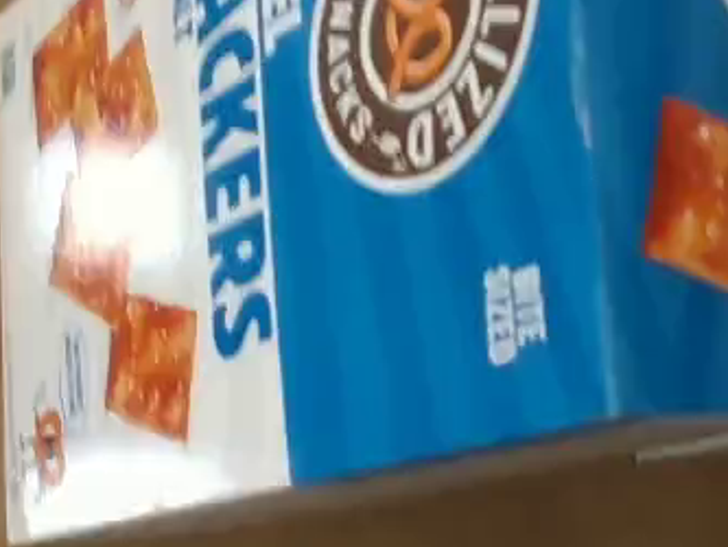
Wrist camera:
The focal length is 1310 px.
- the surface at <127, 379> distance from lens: 28.0 cm
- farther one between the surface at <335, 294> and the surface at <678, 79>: The surface at <335, 294>
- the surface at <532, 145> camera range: 18.4 cm
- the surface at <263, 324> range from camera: 23.7 cm
